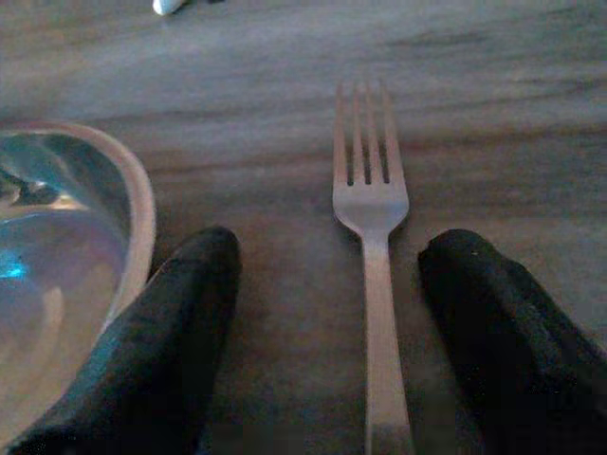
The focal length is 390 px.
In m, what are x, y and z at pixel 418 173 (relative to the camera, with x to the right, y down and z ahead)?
(0.036, -0.015, 0.117)

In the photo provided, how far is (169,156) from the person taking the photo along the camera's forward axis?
0.141m

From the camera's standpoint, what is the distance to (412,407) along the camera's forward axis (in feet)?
0.251

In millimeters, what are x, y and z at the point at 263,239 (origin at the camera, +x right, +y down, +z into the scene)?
(-11, 5, 111)

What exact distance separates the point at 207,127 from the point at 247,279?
74 mm

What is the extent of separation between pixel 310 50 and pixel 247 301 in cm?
12.1

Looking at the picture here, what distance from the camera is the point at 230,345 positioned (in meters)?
0.090

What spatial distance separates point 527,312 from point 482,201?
49 millimetres

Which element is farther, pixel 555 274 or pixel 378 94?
pixel 378 94

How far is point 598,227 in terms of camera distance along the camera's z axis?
0.095 m

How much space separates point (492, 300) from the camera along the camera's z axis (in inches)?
2.83

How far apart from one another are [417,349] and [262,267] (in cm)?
4.5

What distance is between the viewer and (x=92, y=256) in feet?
0.382

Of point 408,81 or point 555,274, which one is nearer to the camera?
point 555,274

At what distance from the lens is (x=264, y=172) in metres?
0.128

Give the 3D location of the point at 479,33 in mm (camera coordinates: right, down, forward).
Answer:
(74, -78, 158)

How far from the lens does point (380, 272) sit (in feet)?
0.301

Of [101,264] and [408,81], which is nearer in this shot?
[101,264]

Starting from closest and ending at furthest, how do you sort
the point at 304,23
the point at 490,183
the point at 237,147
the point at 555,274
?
the point at 555,274, the point at 490,183, the point at 237,147, the point at 304,23

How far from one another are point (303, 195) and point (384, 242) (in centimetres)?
3.3

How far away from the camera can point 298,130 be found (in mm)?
139

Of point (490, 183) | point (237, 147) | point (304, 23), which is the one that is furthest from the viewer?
point (304, 23)

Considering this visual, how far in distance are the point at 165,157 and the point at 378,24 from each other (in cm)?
11.4
